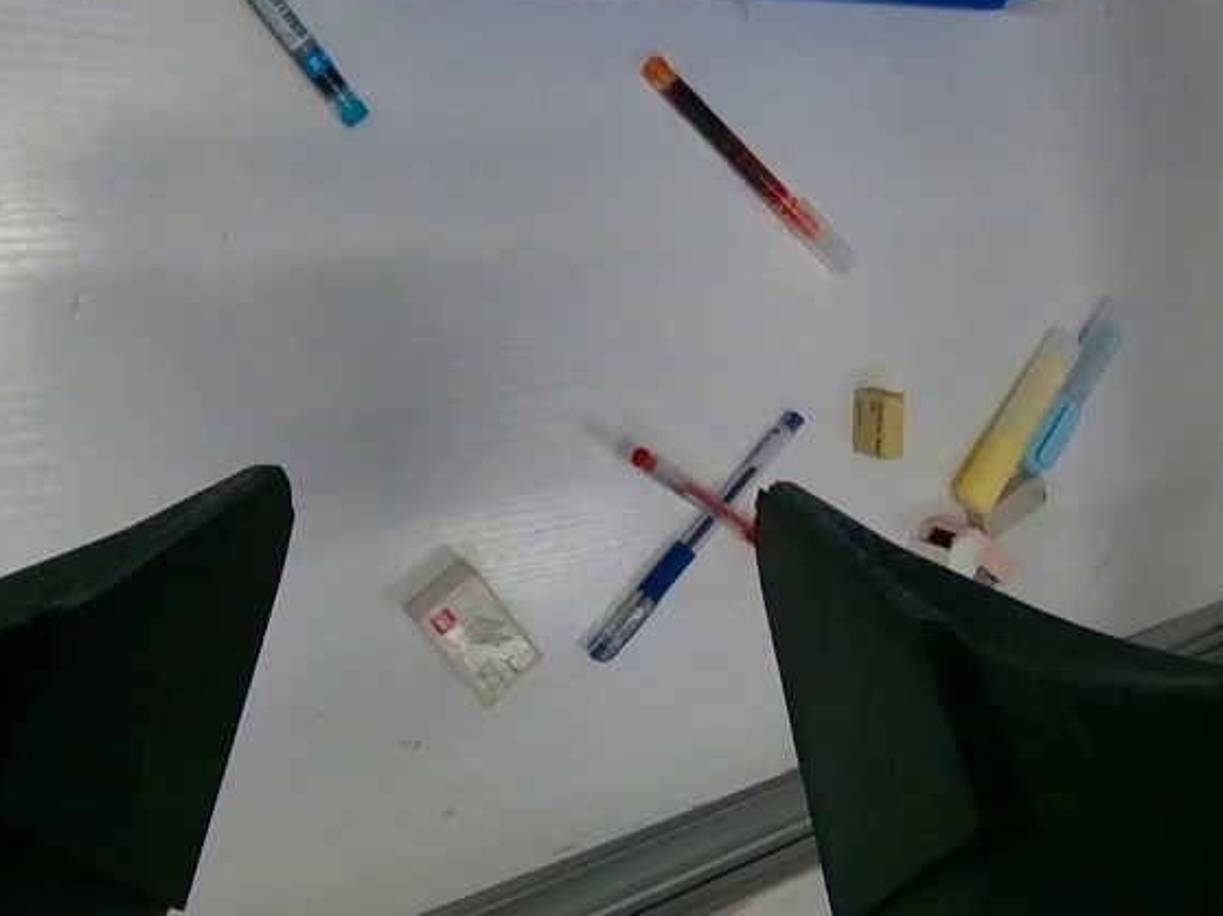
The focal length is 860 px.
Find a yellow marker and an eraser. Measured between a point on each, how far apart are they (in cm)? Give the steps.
Yellow marker: at (993, 461), depth ~ 47.1 cm
Eraser: at (875, 406), depth ~ 42.2 cm
Gap in the image plane ~ 8.9 cm
Depth gap = 47.1 - 42.2 = 4.9 cm
Straight-line distance = sqrt(gap in the image plane**2 + depth gap**2) = sqrt(8.9**2 + 4.9**2) = 10.2 cm
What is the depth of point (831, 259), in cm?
40.9
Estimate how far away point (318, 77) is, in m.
0.29
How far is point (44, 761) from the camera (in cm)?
8.0
